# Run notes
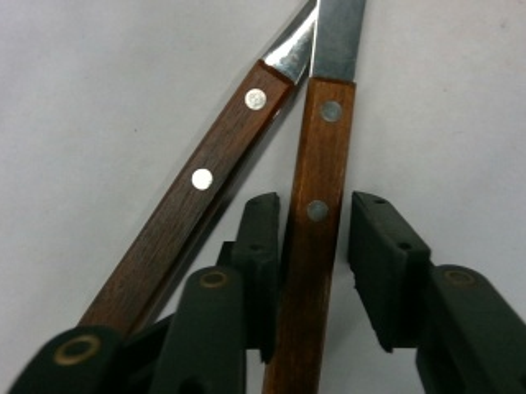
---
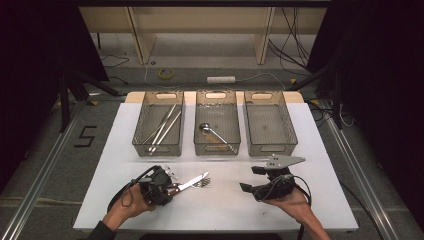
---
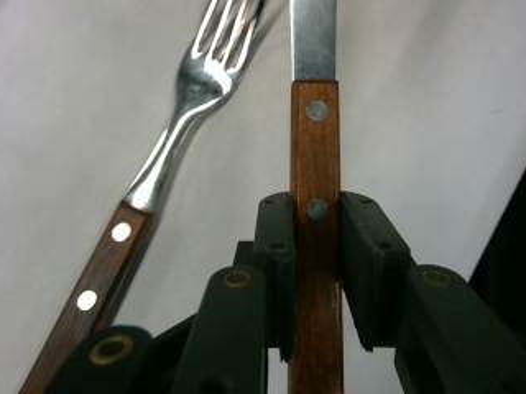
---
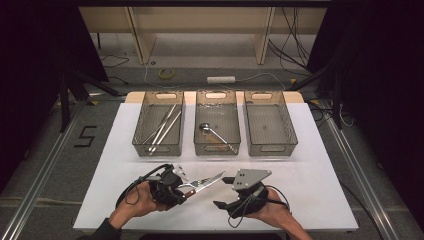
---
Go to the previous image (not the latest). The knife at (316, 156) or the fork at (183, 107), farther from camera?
The fork.
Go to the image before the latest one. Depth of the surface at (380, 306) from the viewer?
About 6.9 cm.
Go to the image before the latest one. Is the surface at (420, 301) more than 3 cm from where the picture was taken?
Yes.
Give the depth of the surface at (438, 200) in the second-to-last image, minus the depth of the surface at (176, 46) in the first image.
3.6 cm.
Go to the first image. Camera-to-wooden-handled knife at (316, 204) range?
About 10.0 cm.
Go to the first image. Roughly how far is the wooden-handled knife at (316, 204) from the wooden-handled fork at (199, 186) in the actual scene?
About 3.4 cm.
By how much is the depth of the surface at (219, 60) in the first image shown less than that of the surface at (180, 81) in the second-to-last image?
3.5 cm.
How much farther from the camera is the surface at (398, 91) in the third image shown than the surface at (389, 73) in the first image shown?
4.2 cm.
